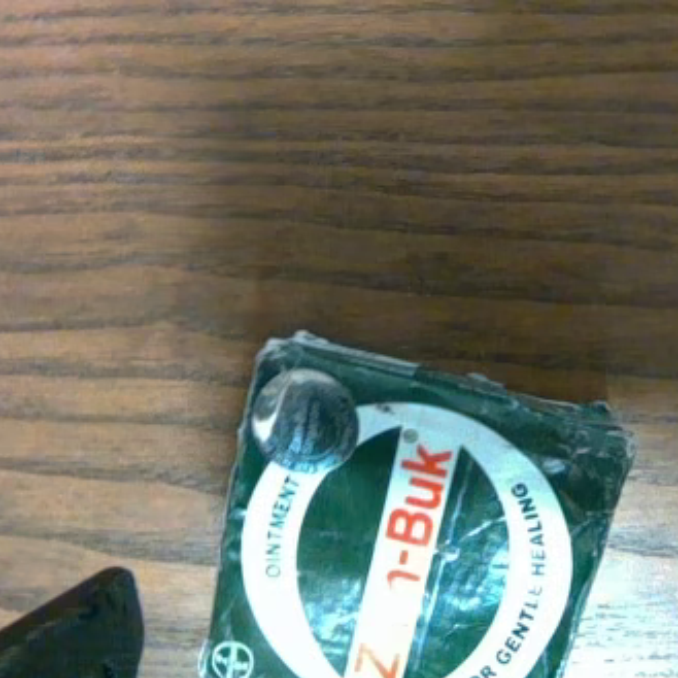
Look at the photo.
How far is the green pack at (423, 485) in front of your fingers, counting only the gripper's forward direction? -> Looks like 1.8 centimetres.
